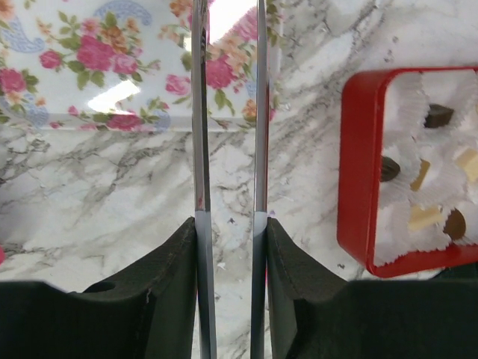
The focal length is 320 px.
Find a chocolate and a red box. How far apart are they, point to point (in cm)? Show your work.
Chocolate: at (440, 114), depth ≈ 30.0 cm
Red box: at (365, 87), depth ≈ 26.1 cm
Gap across the image ≈ 8.5 cm
Depth gap = 30.0 - 26.1 = 3.9 cm
Total distance = √(gap across the image² + depth gap²) = √(8.5² + 3.9²) = 9.4 cm
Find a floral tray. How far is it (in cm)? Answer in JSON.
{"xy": [81, 63], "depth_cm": 23.6}
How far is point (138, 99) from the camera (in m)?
0.25
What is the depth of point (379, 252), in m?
0.34
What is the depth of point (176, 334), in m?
0.08
